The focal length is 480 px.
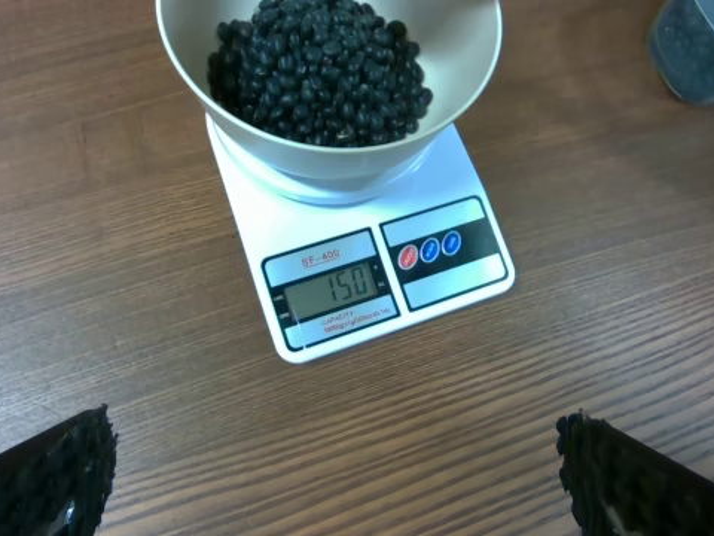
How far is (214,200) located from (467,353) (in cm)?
18.5

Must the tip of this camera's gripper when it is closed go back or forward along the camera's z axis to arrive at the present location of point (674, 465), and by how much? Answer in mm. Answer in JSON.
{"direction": "back", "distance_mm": 21}

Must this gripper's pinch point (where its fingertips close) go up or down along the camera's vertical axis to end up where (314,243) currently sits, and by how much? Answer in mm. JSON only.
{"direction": "up", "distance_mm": 48}

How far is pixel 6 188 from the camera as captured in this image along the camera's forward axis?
0.291m

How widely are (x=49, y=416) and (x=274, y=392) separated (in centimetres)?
12.2

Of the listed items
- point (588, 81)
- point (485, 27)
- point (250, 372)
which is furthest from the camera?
point (588, 81)

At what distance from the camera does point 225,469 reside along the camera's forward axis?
261mm

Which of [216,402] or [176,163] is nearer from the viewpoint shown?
[216,402]

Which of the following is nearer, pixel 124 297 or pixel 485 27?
pixel 485 27

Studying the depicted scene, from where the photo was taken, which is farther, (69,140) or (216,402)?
(69,140)

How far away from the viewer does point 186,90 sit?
0.326m

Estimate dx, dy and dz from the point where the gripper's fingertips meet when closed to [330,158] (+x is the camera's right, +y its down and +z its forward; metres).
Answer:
(-0.009, -0.083, 0.122)

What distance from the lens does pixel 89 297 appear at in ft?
0.913

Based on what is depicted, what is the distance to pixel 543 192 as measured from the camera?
0.336 metres

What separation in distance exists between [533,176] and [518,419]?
0.164m

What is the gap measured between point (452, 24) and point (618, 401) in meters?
0.248

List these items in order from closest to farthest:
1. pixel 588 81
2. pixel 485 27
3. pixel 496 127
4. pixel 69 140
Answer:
pixel 485 27, pixel 69 140, pixel 496 127, pixel 588 81

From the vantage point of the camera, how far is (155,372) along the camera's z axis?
0.271 m

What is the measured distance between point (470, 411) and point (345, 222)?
0.134 m

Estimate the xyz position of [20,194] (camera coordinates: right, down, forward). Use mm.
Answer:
(-207, -45, 291)

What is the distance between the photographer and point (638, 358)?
310mm

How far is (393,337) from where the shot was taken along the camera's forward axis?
0.293 metres

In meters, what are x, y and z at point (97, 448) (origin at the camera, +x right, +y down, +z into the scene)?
(-0.048, 0.034, 0.089)

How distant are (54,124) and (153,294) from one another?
134mm

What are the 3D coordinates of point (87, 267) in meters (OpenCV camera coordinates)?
(-0.161, 0.000, 0.283)

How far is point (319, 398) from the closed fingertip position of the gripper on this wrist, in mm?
189

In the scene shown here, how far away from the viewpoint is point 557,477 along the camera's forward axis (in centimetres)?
28.2
